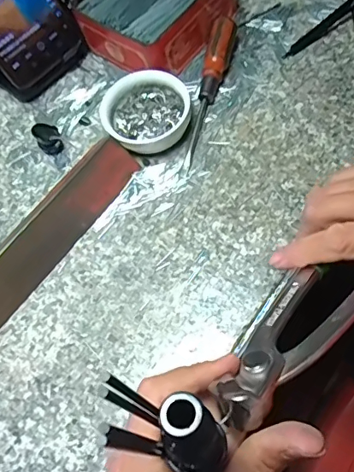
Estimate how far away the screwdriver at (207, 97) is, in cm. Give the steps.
Edge pixels: (228, 17), (189, 169)
Physical size across the view ≈ 13.3 cm
Apparent size = sqrt((228 - 189)^2 + (169 - 17)^2) = 157 px
Focal length ≈ 490 px
Distance = focal length * physical size / apparent size = 490 * 13.3 / 157 = 41.5 cm
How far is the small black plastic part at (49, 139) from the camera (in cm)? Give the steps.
Edge pixels: (38, 122), (56, 155)
Physical size across the view ≈ 3.1 cm
Apparent size = sqrt((56 - 38)^2 + (155 - 122)^2) = 38 px
Distance = focal length * physical size / apparent size = 490 * 3.1 / 38 = 40.0 cm
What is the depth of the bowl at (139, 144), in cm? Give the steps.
Edge pixels: (99, 112), (192, 112)
Physical size across the view ≈ 7.6 cm
Apparent size = 192 - 99 = 93 px
Distance = focal length * physical size / apparent size = 490 * 7.6 / 93 = 40.0 cm
